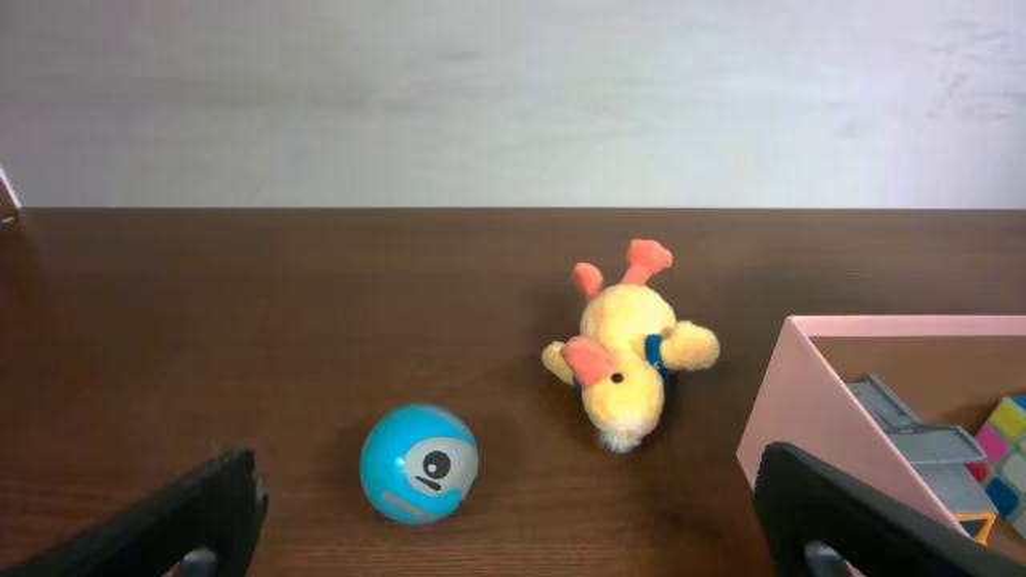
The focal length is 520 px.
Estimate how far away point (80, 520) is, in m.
0.267
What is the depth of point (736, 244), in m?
0.556
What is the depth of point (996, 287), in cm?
49.2
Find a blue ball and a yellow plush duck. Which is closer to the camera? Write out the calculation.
Blue ball: pixel (419, 457), depth ≈ 24.0 cm
Yellow plush duck: pixel (632, 345), depth ≈ 32.7 cm
Compare the depths: 24.0 < 32.7
Closer to the camera: blue ball
